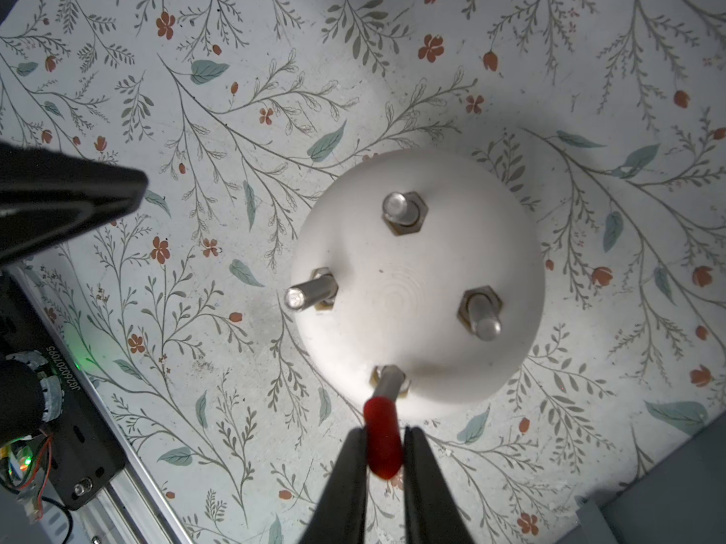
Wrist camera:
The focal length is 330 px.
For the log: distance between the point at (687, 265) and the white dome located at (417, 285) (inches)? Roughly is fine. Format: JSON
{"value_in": 7}
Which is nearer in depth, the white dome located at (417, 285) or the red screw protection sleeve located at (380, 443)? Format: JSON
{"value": "red screw protection sleeve"}
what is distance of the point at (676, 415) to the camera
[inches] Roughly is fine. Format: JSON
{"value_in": 7}
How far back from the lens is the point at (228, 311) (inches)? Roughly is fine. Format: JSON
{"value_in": 10}
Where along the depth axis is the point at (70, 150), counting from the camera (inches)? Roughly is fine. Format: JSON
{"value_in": 12}
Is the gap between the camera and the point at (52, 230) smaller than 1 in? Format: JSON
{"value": false}
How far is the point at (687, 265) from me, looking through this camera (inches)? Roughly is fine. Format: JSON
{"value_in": 7}
